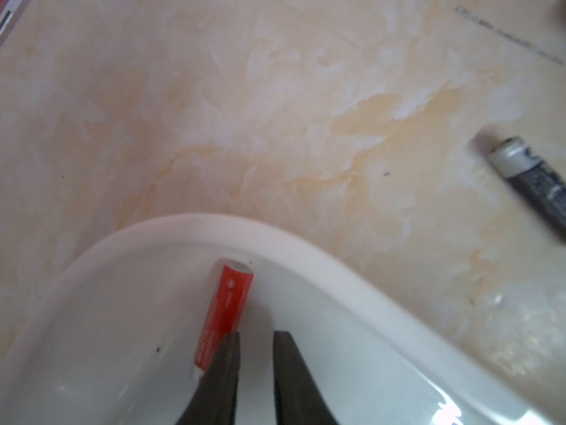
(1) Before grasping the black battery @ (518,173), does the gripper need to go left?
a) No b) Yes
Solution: a) No
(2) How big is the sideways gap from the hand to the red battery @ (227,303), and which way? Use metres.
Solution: left 0.012 metres
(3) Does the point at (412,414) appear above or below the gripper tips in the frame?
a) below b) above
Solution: a) below
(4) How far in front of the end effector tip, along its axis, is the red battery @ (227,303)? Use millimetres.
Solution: 16 millimetres
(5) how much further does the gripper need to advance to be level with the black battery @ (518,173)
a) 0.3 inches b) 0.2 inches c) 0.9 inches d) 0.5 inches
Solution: c) 0.9 inches
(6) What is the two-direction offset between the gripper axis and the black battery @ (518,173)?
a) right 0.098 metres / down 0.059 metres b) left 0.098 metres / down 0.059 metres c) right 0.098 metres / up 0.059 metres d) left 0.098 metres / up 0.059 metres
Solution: c) right 0.098 metres / up 0.059 metres
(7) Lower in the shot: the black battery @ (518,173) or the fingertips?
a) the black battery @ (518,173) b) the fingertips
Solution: b) the fingertips
